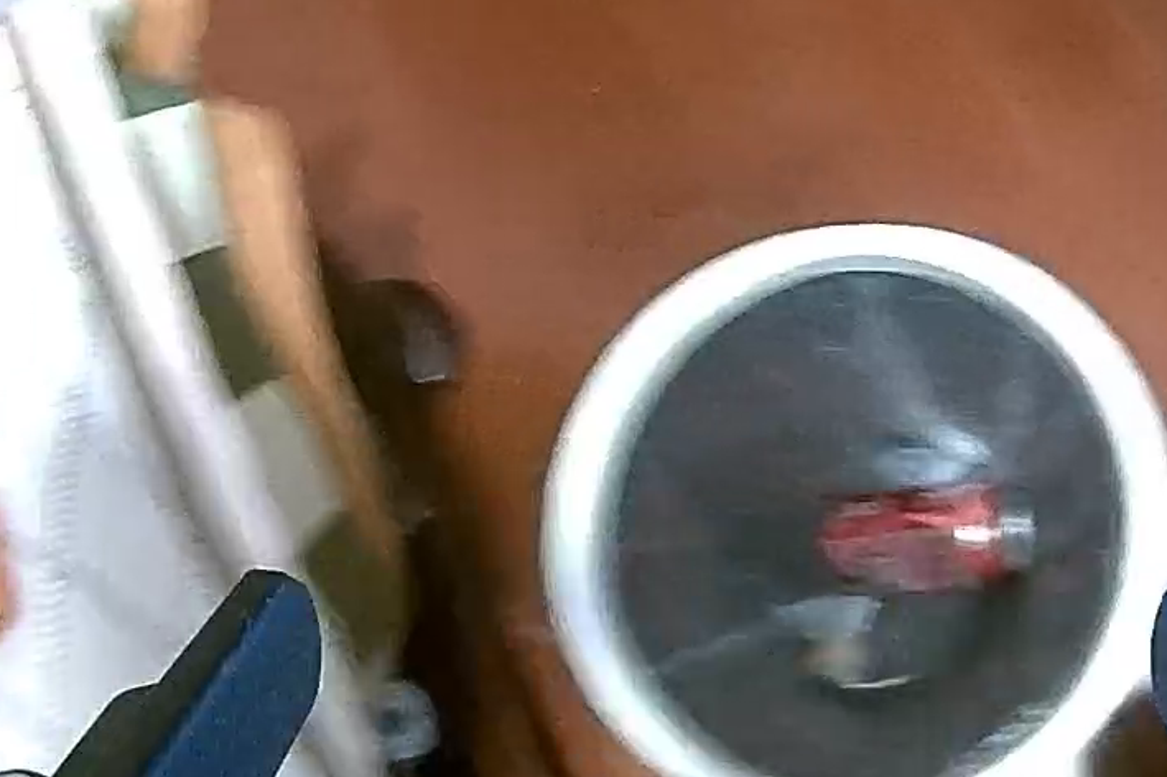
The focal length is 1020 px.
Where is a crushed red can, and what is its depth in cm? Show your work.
Position in the image: (965, 537)
Endpoints: (922, 488), (931, 592)
Apparent span = √((931 - 922)² + (592 - 488)²) = 104 px
Real span ≈ 5.8 cm
Depth = focal length · real span / apparent span = 1020 · 5.8 / 104 = 56.9 cm
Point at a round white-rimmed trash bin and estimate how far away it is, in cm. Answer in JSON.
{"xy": [864, 372], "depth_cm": 52.2}
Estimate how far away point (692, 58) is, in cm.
80.3
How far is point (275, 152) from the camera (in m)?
0.496
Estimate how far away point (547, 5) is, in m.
0.861
